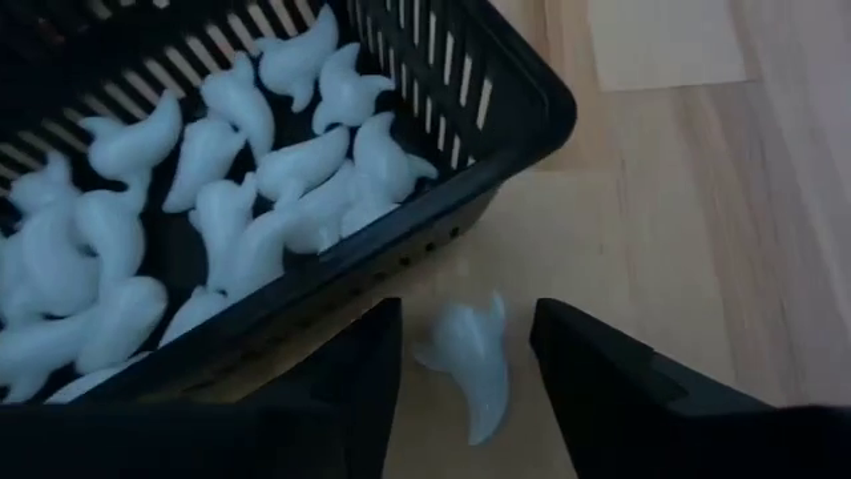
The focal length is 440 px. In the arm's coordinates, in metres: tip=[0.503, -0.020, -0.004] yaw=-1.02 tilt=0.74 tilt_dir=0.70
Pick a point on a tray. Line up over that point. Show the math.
Tray: at (512, 147)
Spot straight below the gripper: (469, 316)
Offset right in the picture ≈ 0.009 m
Offset up in the picture ≈ 0.017 m
Picture right, in the arm's axes = (cos(yaw), sin(yaw)) = (cos(-1.02), sin(-1.02)) = (0.523, -0.852)
Picture up, in the arm's axes = (-sin(yaw), cos(yaw)) = (0.852, 0.523)
Move = offset right * picture right + offset up * picture up = 0.009 * (0.523, -0.852) + 0.017 * (0.852, 0.523) = (0.019, 0.001) m
Target = tip + move = (0.503, -0.020) + (0.019, 0.001) = (0.522, -0.019) m
Distance to move = sqrt(0.019^2 + 0.001^2) = 0.019 m
Lined up to begin with (within 0.02 m)? 0.019 < 0.02, so yes
